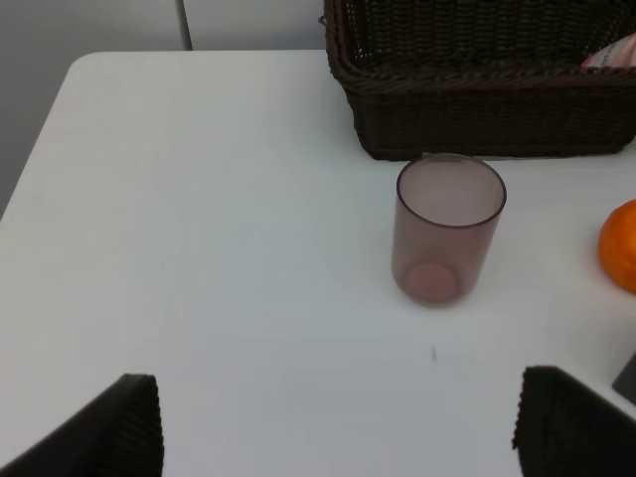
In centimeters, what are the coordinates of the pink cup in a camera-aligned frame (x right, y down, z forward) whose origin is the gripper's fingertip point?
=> [7.1, -3.8, 23.9]
